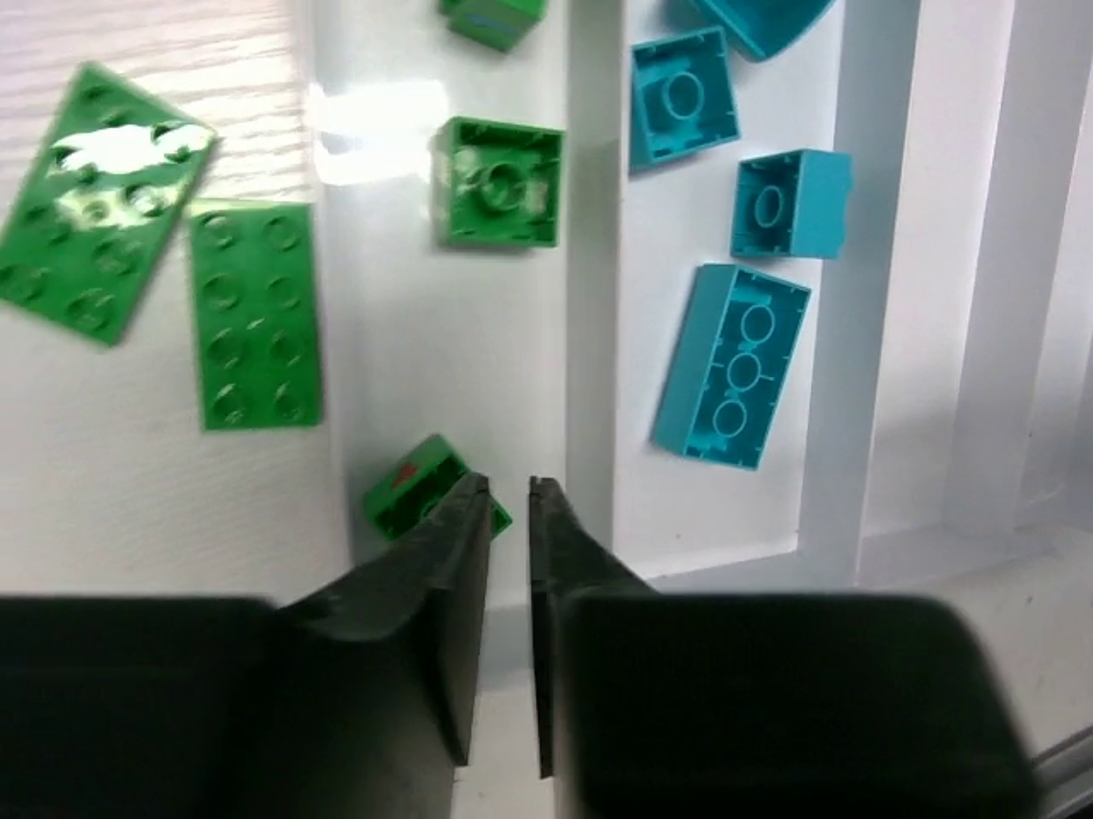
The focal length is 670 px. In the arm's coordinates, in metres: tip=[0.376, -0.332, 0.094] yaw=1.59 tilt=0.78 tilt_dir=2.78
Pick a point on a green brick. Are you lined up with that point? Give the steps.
Green brick: at (108, 186)
Spot straight below the gripper: (447, 436)
Error right in the image ≈ -0.086 m
Error up in the image ≈ 0.070 m
Image right, in the arm's axes = (cos(yaw), sin(yaw)) = (cos(1.59), sin(1.59)) = (-0.019, 1.000)
Image up, in the arm's axes = (-sin(yaw), cos(yaw)) = (-1.000, -0.019)
Move = error right * image right + error up * image up = -0.086 * (-0.019, 1.000) + 0.070 * (-1.000, -0.019) = (-0.068, -0.087) m
Goal = tip + move = (0.376, -0.332) + (-0.068, -0.087) = (0.308, -0.419) m
Distance to move = sqrt((-0.068)^2 + (-0.087)^2) = 0.110 m
Lined up (within 0.02 m)? 0.110 >= 0.02, so no
